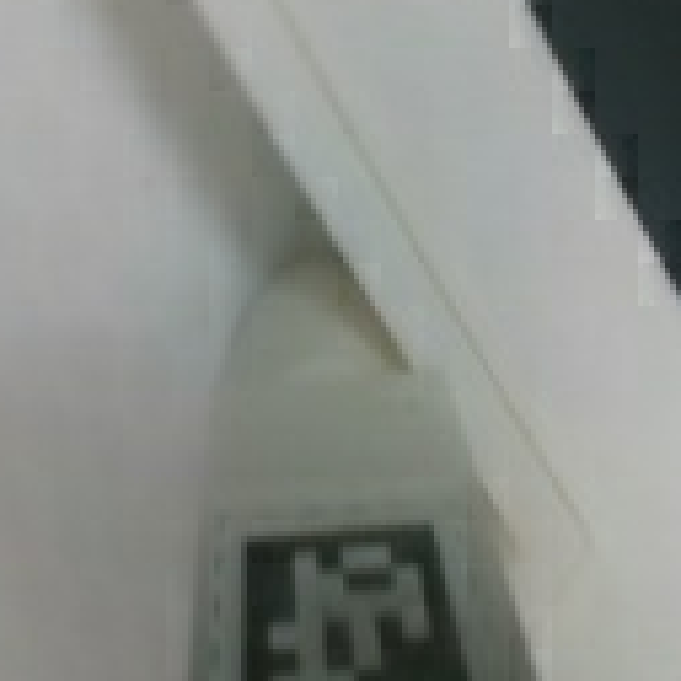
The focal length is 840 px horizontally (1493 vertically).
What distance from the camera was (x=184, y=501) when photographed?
0.140 meters

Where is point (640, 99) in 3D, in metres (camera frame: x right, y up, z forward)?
(0.046, 0.021, 0.135)

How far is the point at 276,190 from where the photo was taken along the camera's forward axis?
131 mm

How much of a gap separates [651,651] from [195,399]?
0.236ft

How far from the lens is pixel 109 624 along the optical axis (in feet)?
0.471

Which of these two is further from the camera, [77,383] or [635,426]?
[77,383]

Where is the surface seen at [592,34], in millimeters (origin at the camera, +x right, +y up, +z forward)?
(38, 26, 132)

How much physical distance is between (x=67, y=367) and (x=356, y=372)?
0.185 ft

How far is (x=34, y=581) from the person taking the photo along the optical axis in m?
0.141

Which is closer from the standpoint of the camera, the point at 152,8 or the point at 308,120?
the point at 308,120

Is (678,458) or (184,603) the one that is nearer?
(678,458)

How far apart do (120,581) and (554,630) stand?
0.233ft

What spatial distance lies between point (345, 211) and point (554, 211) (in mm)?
26

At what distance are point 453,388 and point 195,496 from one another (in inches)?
1.93

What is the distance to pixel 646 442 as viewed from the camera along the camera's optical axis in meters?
0.116

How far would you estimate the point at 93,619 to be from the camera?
14.3cm

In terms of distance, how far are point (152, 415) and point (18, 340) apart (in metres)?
0.022

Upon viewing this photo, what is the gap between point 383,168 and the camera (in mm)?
106

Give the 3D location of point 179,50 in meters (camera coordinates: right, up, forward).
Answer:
(-0.024, 0.024, 0.126)

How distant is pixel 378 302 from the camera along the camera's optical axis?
110mm

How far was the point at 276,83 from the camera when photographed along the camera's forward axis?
10.4cm
